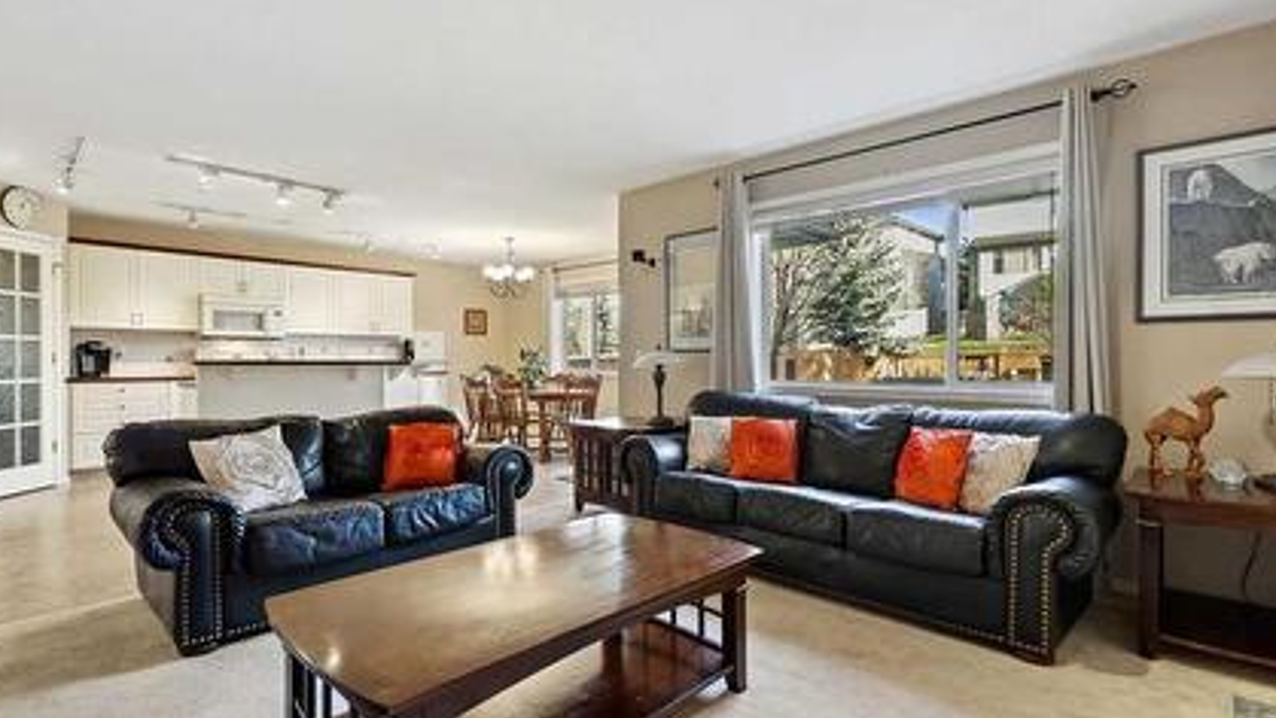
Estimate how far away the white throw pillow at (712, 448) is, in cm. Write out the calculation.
Opposite edges: (709, 416), (709, 472)
Physical size ~ 32.5 cm
Size in the image = 472 - 416 = 56 px
Focal length ~ 650 px
Depth = focal length * physical size / size in the image = 650 * 32.5 / 56 = 377.2 cm
